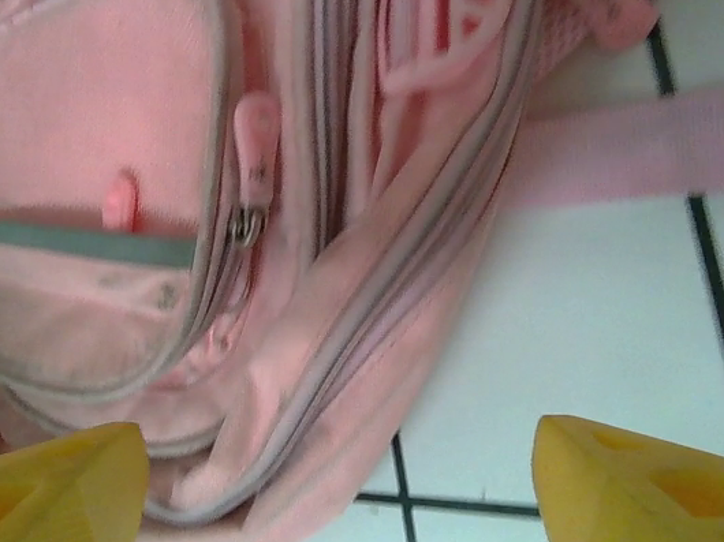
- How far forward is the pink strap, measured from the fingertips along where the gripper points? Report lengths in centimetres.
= 6.9
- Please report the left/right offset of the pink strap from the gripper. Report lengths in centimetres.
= 8.3 to the right
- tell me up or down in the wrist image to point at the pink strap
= up
